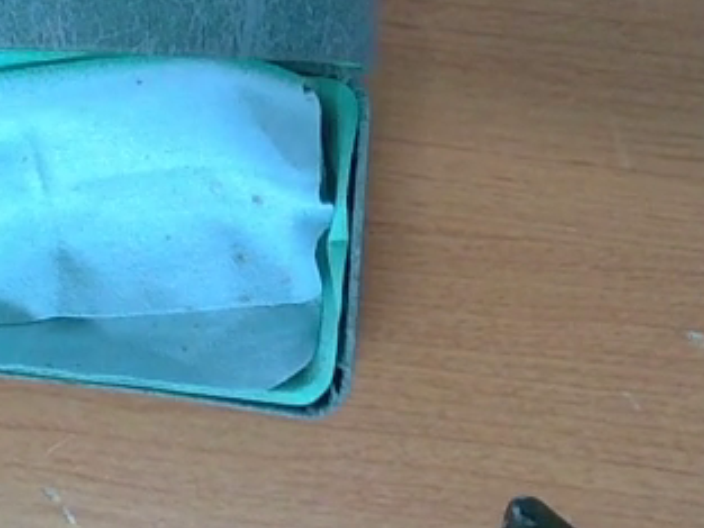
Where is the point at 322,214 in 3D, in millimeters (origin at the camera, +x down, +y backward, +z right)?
(-9, -169, -6)

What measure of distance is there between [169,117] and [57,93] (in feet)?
0.076

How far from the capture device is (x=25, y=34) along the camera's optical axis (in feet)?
0.333

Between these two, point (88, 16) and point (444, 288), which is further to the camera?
point (444, 288)

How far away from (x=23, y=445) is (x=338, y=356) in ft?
0.248

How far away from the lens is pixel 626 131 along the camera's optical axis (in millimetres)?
180

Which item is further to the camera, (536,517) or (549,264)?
(549,264)

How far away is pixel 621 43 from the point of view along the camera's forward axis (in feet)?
0.587

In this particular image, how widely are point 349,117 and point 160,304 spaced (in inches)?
2.11

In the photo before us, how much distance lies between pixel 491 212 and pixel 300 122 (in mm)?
44

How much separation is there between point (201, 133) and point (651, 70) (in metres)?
0.088

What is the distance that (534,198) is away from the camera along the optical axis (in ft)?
0.594

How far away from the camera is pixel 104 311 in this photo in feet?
0.582

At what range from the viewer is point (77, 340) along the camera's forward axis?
0.173 metres

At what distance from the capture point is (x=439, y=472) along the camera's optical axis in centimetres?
18.4

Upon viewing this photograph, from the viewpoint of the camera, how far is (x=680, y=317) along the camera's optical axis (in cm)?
18.2

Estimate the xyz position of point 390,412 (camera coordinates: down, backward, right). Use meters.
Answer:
(0.030, -0.184, 0.007)

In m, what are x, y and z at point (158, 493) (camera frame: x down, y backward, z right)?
(0.049, -0.186, -0.041)

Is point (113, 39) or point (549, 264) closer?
point (113, 39)

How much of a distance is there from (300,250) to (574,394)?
0.201 feet

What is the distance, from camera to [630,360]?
18.2cm
